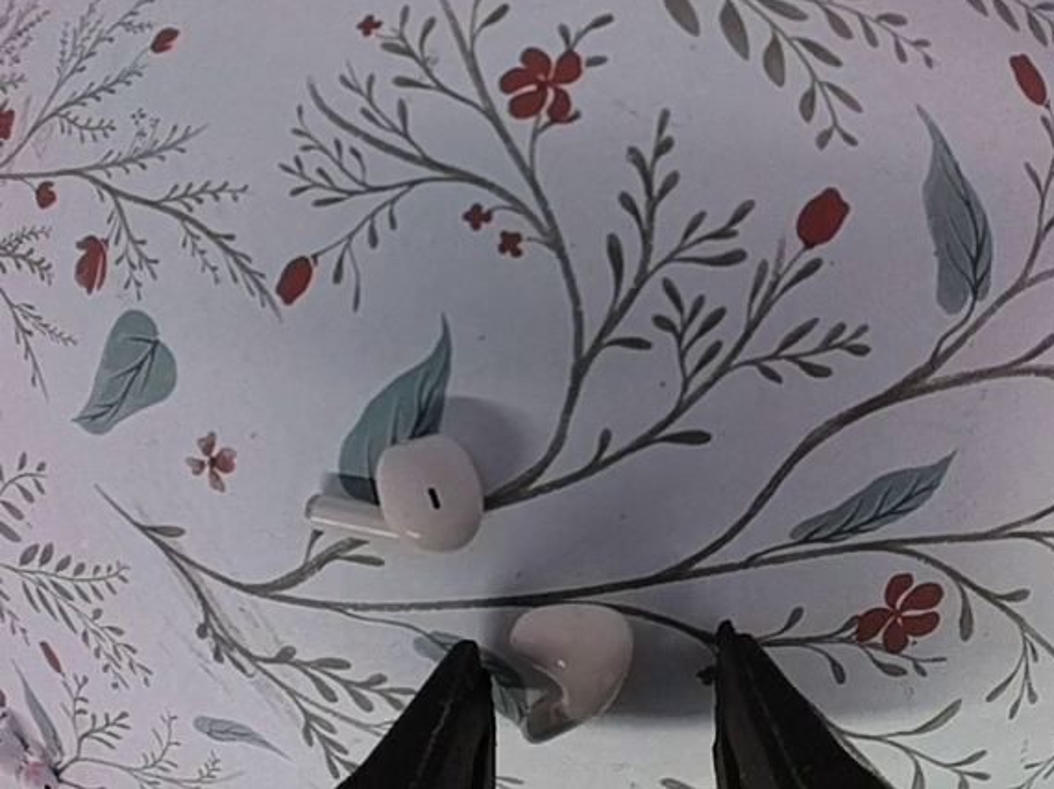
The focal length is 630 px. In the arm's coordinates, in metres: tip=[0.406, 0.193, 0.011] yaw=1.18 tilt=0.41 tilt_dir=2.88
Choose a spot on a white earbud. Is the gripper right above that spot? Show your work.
White earbud: pixel (577, 642)
Where the gripper would land: (602, 661)
Error right in the image ≈ -0.005 m
Error up in the image ≈ 0.003 m
Image right, in the arm's axes = (cos(yaw), sin(yaw)) = (cos(1.18), sin(1.18)) = (0.381, 0.925)
Image up, in the arm's axes = (-sin(yaw), cos(yaw)) = (-0.925, 0.381)
Move = error right × image right + error up × image up = -0.005 × (0.381, 0.925) + 0.003 × (-0.925, 0.381) = (-0.005, -0.003) m
Goal = tip + move = (0.406, 0.193) + (-0.005, -0.003) = (0.401, 0.190) m
Length of the move = √((-0.005)² + (-0.003)²) = 0.006 m
Lined up (within 0.02 m)? 0.006 < 0.02, so yes
